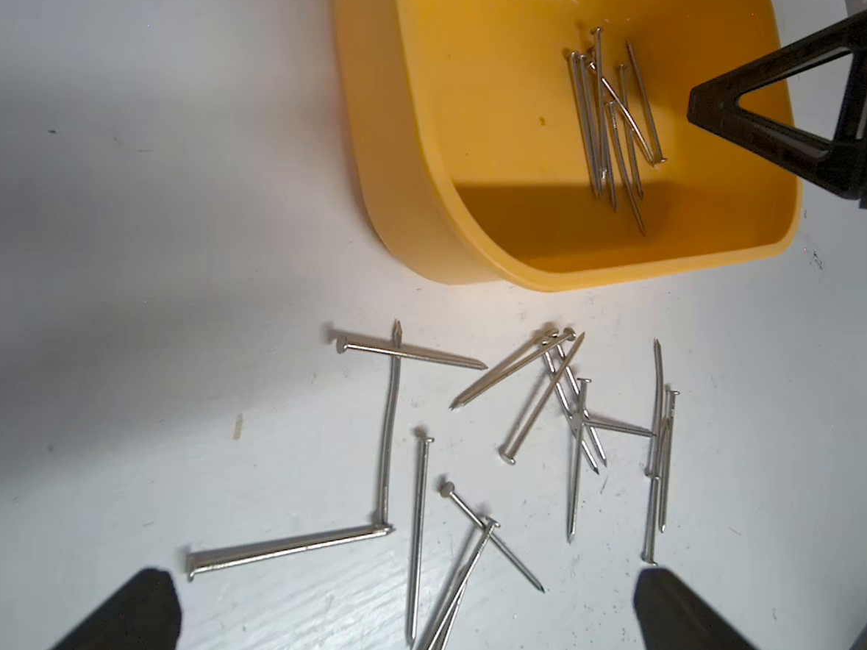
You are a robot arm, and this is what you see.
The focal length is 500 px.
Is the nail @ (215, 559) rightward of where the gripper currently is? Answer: no
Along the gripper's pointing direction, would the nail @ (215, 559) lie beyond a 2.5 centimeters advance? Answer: yes
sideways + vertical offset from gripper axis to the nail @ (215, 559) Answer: 6.2 centimeters left, then 5.0 centimeters down
